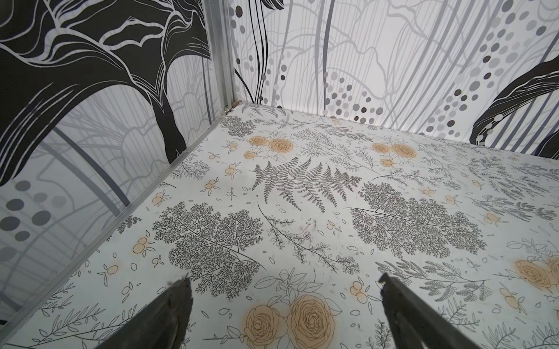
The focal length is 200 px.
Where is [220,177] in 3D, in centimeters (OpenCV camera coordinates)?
(-8.6, 0.3, 27.5)

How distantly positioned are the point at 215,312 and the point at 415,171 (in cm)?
32.6

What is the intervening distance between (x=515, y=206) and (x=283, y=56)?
43.6cm

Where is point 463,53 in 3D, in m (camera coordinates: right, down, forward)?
(0.304, -0.192, 0.329)

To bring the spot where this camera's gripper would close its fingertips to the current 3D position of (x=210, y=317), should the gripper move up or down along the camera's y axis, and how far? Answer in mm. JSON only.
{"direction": "down", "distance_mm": 59}

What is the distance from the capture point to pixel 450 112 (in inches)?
15.02

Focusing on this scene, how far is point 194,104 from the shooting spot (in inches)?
14.32

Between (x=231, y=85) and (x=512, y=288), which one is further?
(x=231, y=85)

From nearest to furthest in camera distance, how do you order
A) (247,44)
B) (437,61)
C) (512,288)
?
1. (512,288)
2. (437,61)
3. (247,44)

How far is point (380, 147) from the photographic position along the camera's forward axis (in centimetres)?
35.4

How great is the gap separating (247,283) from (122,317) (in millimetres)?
101

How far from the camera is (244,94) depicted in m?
0.468

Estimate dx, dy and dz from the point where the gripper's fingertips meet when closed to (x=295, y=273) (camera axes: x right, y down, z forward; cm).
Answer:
(1.3, 3.8, 9.5)

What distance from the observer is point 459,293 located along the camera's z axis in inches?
7.40

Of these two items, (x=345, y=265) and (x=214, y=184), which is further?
(x=214, y=184)

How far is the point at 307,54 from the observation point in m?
0.387

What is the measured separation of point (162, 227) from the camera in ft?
0.708

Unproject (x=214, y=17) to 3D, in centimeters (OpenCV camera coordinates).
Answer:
(-12.7, -27.8, 36.9)

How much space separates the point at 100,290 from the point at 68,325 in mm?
25

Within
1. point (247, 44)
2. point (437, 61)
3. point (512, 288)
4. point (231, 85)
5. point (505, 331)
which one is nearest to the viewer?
point (505, 331)

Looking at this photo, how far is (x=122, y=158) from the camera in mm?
254

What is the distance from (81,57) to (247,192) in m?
0.214

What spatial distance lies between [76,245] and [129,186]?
80 mm

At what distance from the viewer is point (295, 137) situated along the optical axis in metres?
0.357

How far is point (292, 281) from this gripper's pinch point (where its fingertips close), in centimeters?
10.0

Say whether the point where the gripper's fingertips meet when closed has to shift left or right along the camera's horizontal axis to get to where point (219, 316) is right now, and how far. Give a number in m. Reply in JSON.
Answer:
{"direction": "left", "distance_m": 0.052}

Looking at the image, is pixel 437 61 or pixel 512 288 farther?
pixel 437 61
